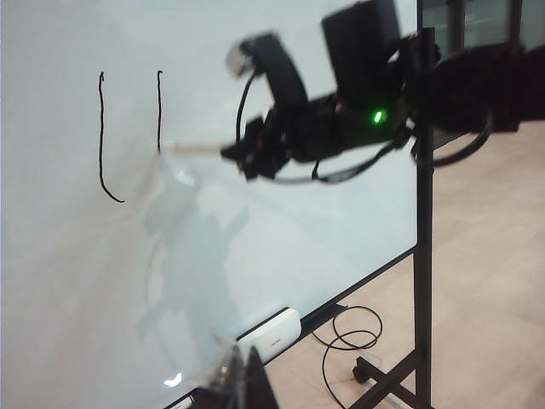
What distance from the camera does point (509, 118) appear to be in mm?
275

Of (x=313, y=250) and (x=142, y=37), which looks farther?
(x=313, y=250)

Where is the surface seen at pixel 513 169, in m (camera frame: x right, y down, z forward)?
(1.703, -0.259, 2.839)

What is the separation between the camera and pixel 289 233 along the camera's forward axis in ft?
2.210

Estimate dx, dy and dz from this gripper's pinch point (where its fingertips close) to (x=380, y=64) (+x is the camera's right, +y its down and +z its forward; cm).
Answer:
(8.8, -14.9, 21.0)

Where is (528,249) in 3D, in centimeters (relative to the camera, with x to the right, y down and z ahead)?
(125.1, 22.1, 195.7)

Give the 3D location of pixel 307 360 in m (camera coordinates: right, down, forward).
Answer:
(0.110, 0.613, 1.537)

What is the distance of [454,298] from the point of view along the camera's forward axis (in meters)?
1.719

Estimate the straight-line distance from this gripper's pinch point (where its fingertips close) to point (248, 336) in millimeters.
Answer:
590

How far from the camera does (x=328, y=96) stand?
35.8 cm

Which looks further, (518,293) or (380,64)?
(518,293)

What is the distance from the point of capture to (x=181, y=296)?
0.575 m

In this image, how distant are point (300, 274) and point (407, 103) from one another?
45.7cm

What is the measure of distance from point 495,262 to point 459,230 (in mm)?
342

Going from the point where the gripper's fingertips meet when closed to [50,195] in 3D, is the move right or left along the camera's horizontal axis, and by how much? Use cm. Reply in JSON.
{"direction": "left", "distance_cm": 25.1}

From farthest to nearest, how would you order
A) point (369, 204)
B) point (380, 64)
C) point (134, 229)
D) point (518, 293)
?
point (518, 293) > point (369, 204) > point (134, 229) > point (380, 64)

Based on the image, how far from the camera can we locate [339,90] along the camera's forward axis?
1.078 ft

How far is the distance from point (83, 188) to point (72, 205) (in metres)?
0.023

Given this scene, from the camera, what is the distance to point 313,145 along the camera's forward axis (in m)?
0.364

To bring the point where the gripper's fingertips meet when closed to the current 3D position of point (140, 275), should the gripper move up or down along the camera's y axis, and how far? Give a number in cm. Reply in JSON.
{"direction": "down", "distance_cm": 5.8}

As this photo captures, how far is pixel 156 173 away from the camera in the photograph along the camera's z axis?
1.663 feet

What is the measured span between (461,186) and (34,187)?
2793mm

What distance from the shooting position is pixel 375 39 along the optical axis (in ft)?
0.973

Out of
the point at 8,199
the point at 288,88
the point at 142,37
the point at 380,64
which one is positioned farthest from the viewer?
the point at 142,37

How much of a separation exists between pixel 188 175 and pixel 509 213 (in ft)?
7.557

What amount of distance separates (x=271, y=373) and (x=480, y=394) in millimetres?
734
